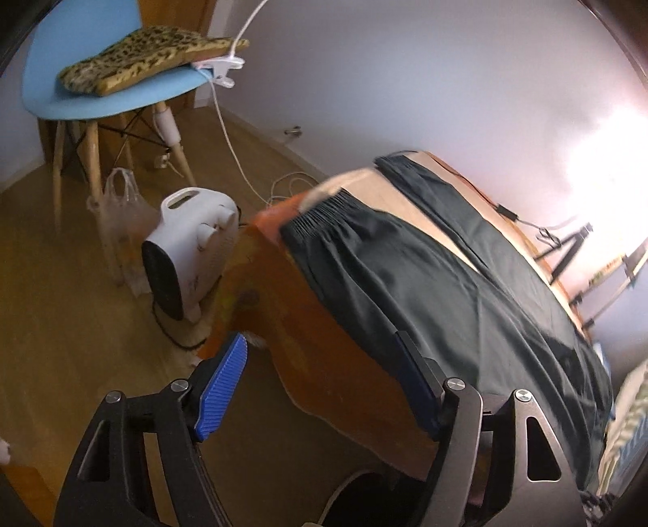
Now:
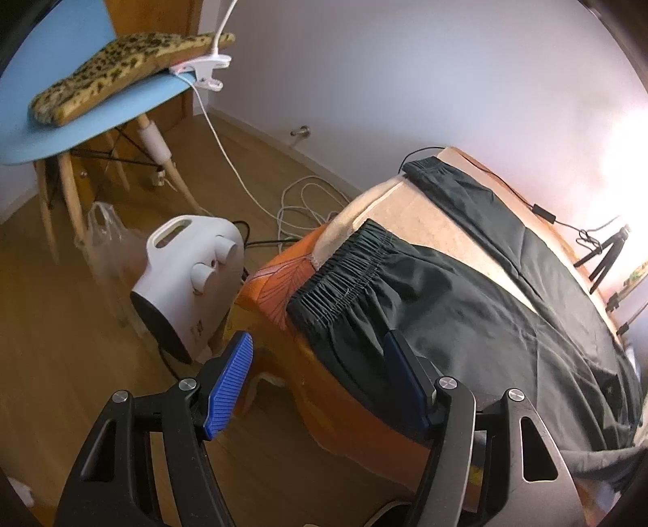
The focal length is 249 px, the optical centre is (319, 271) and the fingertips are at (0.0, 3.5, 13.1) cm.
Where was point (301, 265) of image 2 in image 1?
[291, 211]
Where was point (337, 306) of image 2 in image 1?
[314, 231]
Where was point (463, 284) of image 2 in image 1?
[409, 236]
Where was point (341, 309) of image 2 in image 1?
[316, 234]
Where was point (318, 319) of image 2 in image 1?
[300, 236]
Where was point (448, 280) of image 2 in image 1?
[396, 230]
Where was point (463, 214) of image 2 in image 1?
[419, 197]
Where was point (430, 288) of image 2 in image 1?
[382, 233]
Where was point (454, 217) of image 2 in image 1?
[411, 199]
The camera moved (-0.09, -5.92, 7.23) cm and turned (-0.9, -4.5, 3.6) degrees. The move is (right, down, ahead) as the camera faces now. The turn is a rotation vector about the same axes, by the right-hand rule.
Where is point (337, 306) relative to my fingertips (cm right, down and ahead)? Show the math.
Same point in image 1: (314, 231)
Lens distortion: small
Without the rotation = (314, 231) rotated by (0.9, 4.5, -3.6) degrees = (331, 227)
Disparity in y = 227 - 306 = -79 px
Pixels from centre = 227 - 271 = -44 px
Depth = (focal length · move down - pixels from centre · move ahead) / disparity = (249 · (-5.92) - (-44) · 7.23) / (-79) = (-1474.08 - (-318.12)) / (-79) = -1155.96 / (-79) = 14.6 cm
Right of the camera = (x - centre x) · depth / focal length = (337 - 319) · 14.6 / 249 = 1.1 cm
Down from the camera = (y - centre y) · depth / focal length = (306 - 271) · 14.6 / 249 = 2.1 cm
From the fingertips = (right, down, depth) - fingertips = (1.1, 2.1, 14.6) - (0.0, 3.5, 13.1) = (1.1, -1.4, 1.5) cm
Would the fingertips close on that exact spot? no
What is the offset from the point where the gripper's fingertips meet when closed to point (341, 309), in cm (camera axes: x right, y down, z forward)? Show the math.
Same point in image 1: (316, 234)
Lens distortion: small
Without the rotation = (316, 234) rotated by (0.9, 4.5, -3.6) degrees = (333, 230)
Disparity in y = 230 - 309 = -79 px
Pixels from centre = 230 - 271 = -41 px
Depth = (focal length · move down - pixels from centre · move ahead) / disparity = (249 · (-5.92) - (-41) · 7.23) / (-79) = (-1474.08 - (-296.43)) / (-79) = -1177.65 / (-79) = 14.9 cm
Right of the camera = (x - centre x) · depth / focal length = (341 - 319) · 14.9 / 249 = 1.3 cm
Down from the camera = (y - centre y) · depth / focal length = (309 - 271) · 14.9 / 249 = 2.3 cm
From the fingertips = (right, down, depth) - fingertips = (1.3, 2.3, 14.9) - (0.0, 3.5, 13.1) = (1.3, -1.2, 1.8) cm
Would the fingertips close on that exact spot? no
